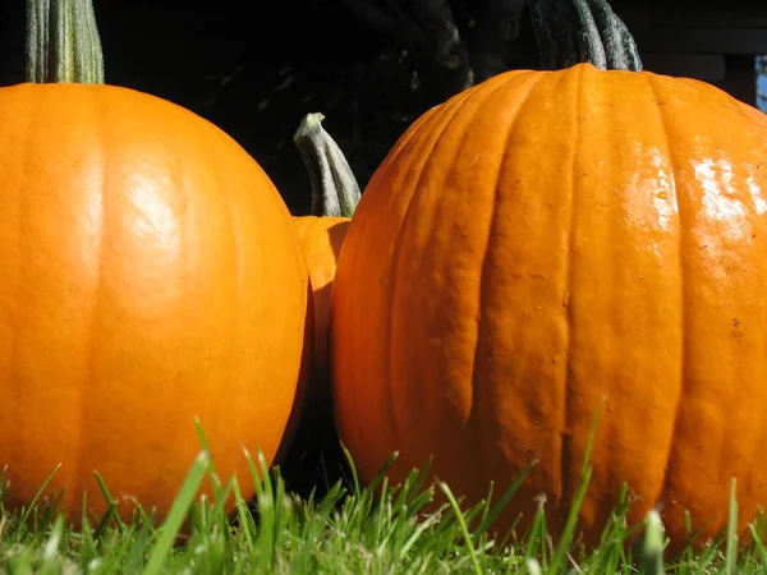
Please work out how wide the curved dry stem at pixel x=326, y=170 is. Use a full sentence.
The curved dry stem at pixel x=326, y=170 has a width of 2.9 cm.
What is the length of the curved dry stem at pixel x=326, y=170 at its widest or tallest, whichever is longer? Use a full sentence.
In the real world, the longest dimension of the curved dry stem at pixel x=326, y=170 is about 7.5 cm.
